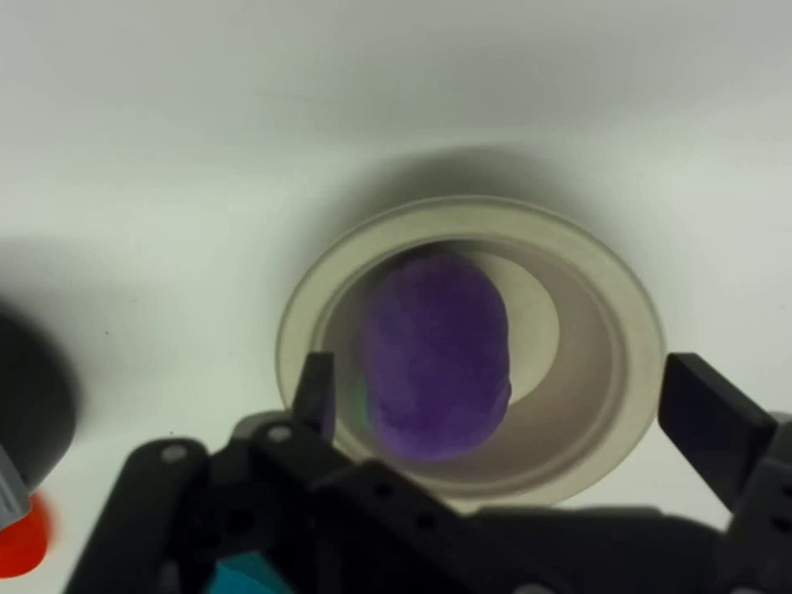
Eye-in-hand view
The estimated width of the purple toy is 55 mm.
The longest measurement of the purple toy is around 77 mm.
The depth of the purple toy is 219 mm.
